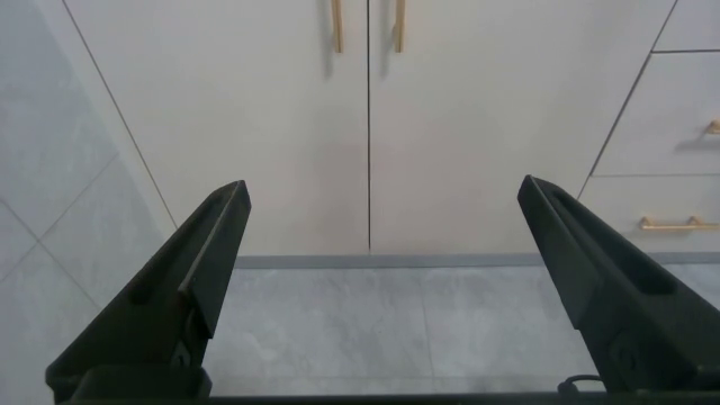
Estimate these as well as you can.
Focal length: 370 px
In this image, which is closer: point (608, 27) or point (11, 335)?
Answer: Point (11, 335).
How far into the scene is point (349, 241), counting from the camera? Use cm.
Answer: Looks like 81.9 cm.
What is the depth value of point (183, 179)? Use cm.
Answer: Around 68.0 cm.
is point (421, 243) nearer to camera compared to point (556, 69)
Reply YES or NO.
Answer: NO.
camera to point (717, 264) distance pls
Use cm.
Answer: Estimated at 91.2 cm.
